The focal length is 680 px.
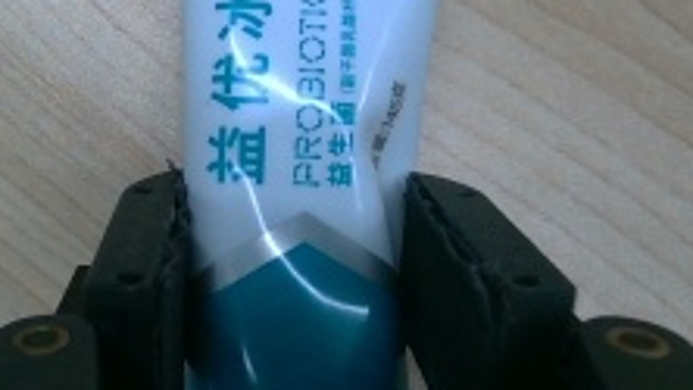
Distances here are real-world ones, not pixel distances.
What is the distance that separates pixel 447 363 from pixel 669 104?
2.75 inches

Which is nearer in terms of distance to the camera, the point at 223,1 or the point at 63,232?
the point at 223,1

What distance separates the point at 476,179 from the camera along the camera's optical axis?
11.8 centimetres

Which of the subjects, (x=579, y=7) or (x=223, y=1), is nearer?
(x=223, y=1)

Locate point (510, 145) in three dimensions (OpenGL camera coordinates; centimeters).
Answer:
(2.7, 0.8, -11.9)

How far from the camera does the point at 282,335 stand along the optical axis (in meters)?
0.081

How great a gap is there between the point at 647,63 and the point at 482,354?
7.3 cm

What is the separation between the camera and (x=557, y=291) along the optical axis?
7.1cm

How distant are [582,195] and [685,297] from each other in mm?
25

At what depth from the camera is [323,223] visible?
0.280ft

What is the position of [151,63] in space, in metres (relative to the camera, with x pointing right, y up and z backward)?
(-0.032, 0.022, -0.108)

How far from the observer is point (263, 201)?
8.4cm

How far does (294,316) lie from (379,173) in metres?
0.021

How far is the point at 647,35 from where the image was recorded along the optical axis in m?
0.123

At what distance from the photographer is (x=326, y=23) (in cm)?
8.5

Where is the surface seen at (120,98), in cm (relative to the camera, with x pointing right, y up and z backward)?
(-3.7, 1.6, -10.7)

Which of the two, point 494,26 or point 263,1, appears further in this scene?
point 494,26

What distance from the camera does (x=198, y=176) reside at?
0.278 feet

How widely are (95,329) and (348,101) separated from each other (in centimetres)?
4.1

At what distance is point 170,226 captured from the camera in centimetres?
7.8

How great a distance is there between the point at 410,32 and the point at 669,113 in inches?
2.29
